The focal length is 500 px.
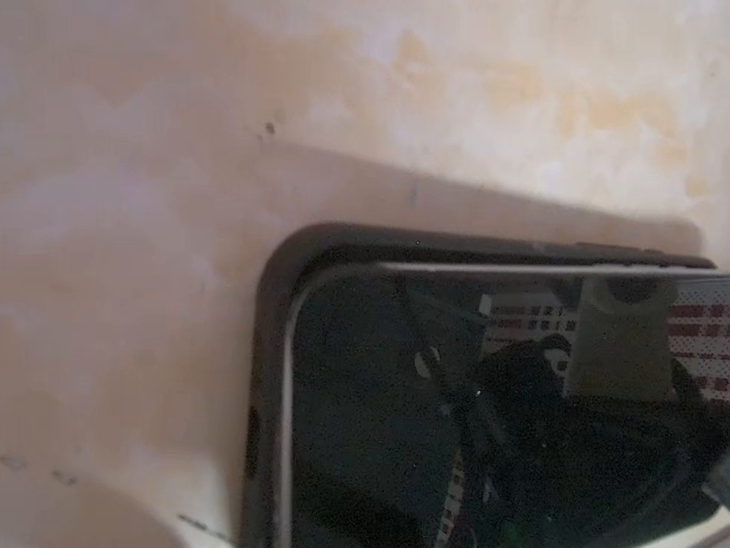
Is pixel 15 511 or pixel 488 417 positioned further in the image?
pixel 488 417

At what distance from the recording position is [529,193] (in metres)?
0.12

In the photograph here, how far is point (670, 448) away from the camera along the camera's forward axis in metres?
0.13

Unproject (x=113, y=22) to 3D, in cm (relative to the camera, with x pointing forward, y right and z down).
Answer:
(7.6, -3.7, -3.4)

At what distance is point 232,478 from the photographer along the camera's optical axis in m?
0.09

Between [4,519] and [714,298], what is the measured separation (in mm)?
166

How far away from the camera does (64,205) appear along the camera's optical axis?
7.4 centimetres

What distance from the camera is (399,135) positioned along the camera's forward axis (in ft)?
0.34

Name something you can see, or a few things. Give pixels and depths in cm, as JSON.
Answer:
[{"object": "black phone case", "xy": [264, 426], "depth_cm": 8.5}]

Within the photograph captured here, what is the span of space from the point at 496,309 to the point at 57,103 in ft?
0.27

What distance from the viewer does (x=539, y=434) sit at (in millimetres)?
111

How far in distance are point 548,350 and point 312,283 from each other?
0.06 meters

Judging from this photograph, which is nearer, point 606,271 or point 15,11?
point 15,11

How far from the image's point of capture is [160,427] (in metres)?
0.08

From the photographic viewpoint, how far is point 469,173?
0.11 meters

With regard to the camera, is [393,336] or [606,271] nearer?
[393,336]

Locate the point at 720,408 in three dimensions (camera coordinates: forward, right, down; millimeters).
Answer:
(143, 100, 36)

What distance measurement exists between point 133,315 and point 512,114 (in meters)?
0.09
